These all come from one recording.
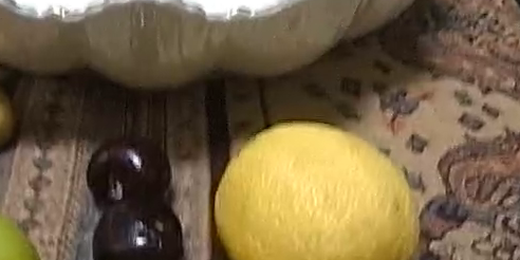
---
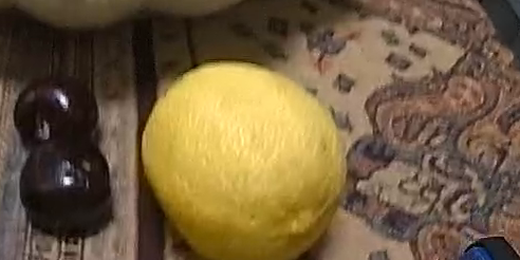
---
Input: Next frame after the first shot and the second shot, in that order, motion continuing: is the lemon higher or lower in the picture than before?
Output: Higher.
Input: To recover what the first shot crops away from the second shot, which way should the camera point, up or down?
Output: Down.
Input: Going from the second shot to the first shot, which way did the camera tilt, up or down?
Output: Up.
